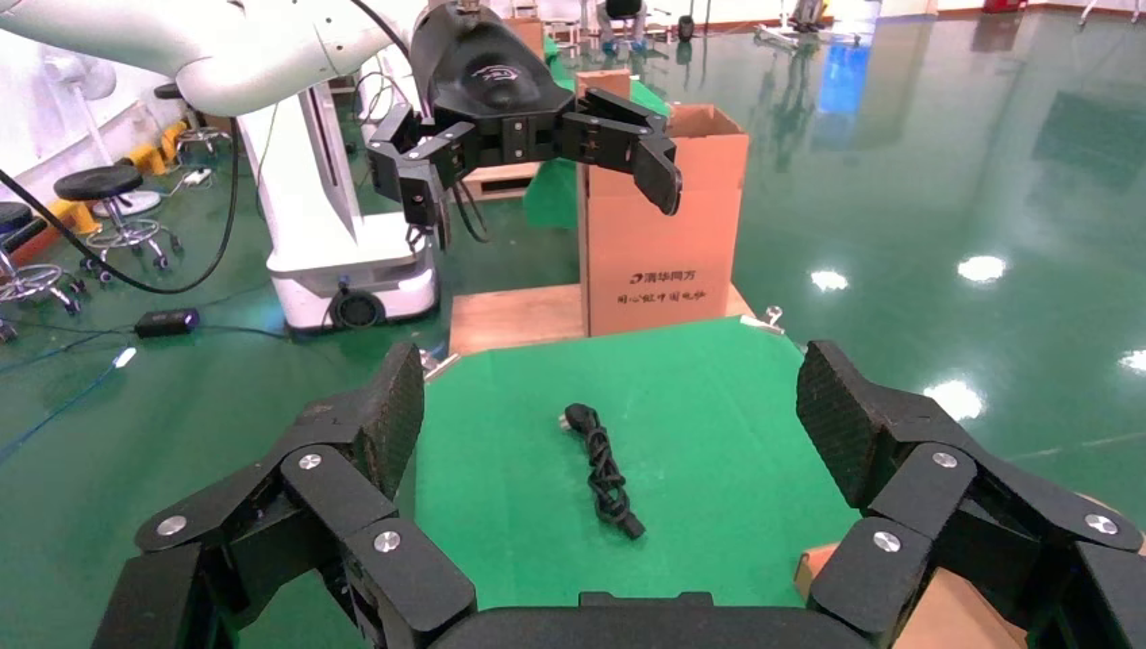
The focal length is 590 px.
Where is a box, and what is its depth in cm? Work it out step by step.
Position in the image: (654, 256)
Edge pixels: (578, 222), (738, 217)
Apparent span = sqrt((738 - 578)^2 + (222 - 217)^2) = 160 px
True span ≈ 40.3 cm
Depth = focal length * true span / apparent span = 590 * 40.3 / 160 = 148.6 cm
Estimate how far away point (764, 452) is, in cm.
75.1
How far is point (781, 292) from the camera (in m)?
2.24
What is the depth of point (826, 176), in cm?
312.0
